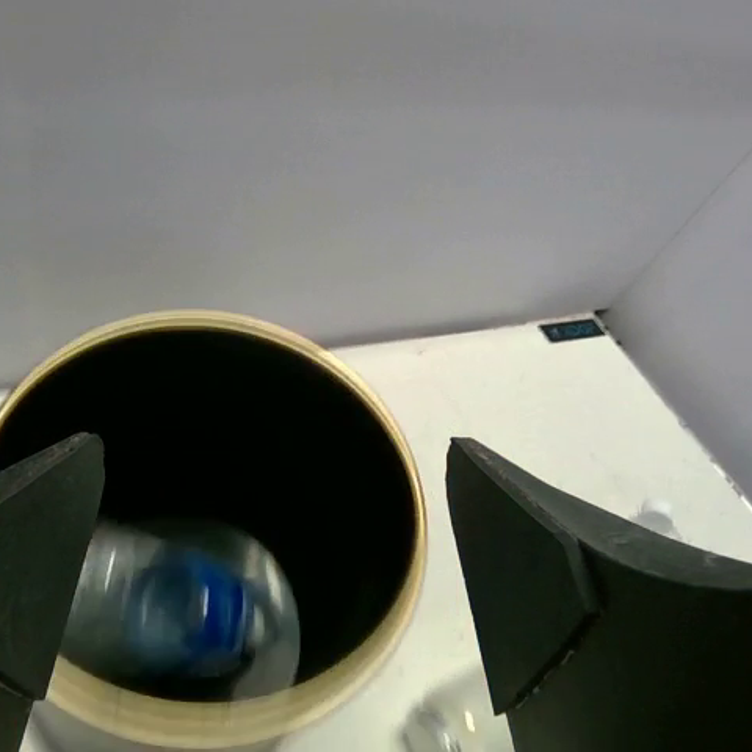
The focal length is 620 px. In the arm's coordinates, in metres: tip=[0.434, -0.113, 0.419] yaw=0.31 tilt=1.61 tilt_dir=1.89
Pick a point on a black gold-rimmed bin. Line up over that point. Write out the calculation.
Black gold-rimmed bin: at (231, 422)
Spot straight below the gripper: below the image
Gap right in the image ≈ 0.013 m
Gap up in the image ≈ 0.167 m
Image right, in the arm's axes = (cos(yaw), sin(yaw)) = (cos(0.31), sin(0.31)) = (0.952, 0.305)
Image up, in the arm's axes = (-sin(yaw), cos(yaw)) = (-0.305, 0.952)
Move = gap right × image right + gap up × image up = 0.013 × (0.952, 0.305) + 0.167 × (-0.305, 0.952) = (-0.039, 0.163) m
Target = tip + move = (0.434, -0.113) + (-0.039, 0.163) = (0.395, 0.050) m
Distance to move = √((-0.039)² + 0.163²) = 0.168 m
Already lined up (within 0.02 m)? 0.168 ≥ 0.02, so no
